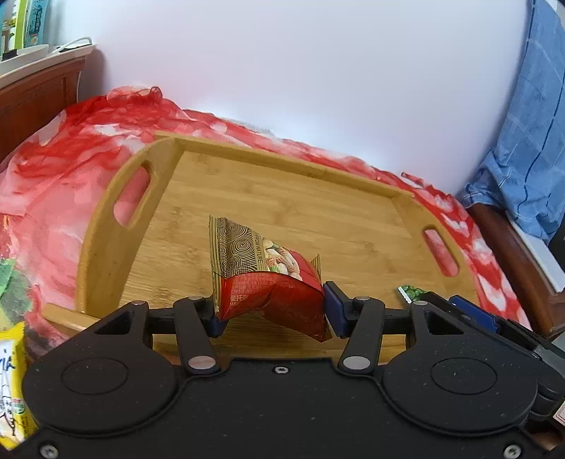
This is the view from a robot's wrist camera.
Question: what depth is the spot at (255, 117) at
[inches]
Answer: 20.1 inches

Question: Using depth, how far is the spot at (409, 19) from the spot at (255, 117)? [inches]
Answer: 15.2 inches

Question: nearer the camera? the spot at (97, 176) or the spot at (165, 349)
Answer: the spot at (165, 349)

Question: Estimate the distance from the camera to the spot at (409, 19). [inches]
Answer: 13.9 inches

